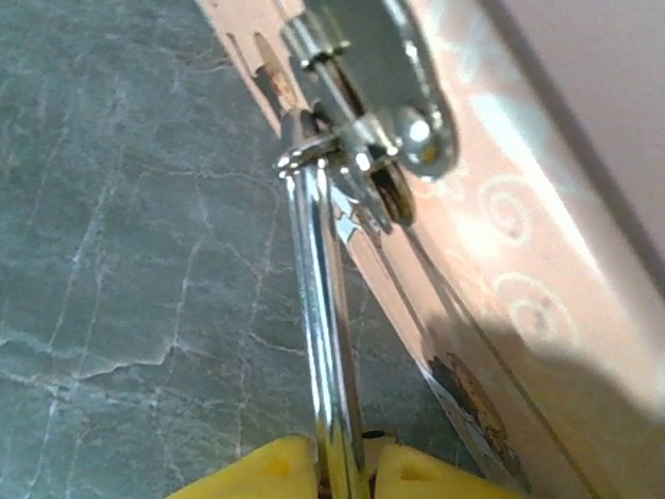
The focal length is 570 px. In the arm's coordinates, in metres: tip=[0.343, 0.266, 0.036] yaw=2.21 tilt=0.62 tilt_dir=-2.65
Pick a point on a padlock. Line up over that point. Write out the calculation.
Padlock: at (325, 337)
Going straight down, the gripper lands at: (355, 472)
Error right in the image ≈ -0.006 m
Error up in the image ≈ 0.022 m
Image right, in the arm's axes = (cos(yaw), sin(yaw)) = (cos(2.21), sin(2.21)) = (-0.597, 0.803)
Image up, in the arm's axes = (-sin(yaw), cos(yaw)) = (-0.803, -0.597)
Move = error right × image right + error up × image up = -0.006 × (-0.597, 0.803) + 0.022 × (-0.803, -0.597) = (-0.014, -0.018) m
New position = tip + move = (0.343, 0.266) + (-0.014, -0.018) = (0.329, 0.248) m
Length of the move = √((-0.014)² + (-0.018)²) = 0.023 m
Lined up before moving (within 0.02 m)? 0.023 ≥ 0.02, so no
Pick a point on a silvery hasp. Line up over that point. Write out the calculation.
Silvery hasp: at (369, 77)
Going straight down, the gripper lands at: (355, 472)
Error right in the image ≈ -0.003 m
Error up in the image ≈ 0.047 m
Image right, in the arm's axes = (cos(yaw), sin(yaw)) = (cos(2.21), sin(2.21)) = (-0.597, 0.803)
Image up, in the arm's axes = (-sin(yaw), cos(yaw)) = (-0.803, -0.597)
Move = error right × image right + error up × image up = -0.003 × (-0.597, 0.803) + 0.047 × (-0.803, -0.597) = (-0.036, -0.030) m
New position = tip + move = (0.343, 0.266) + (-0.036, -0.030) = (0.307, 0.236) m
Length of the move = √((-0.036)² + (-0.030)²) = 0.047 m
Lined up before moving (within 0.02 m)? 0.047 ≥ 0.02, so no
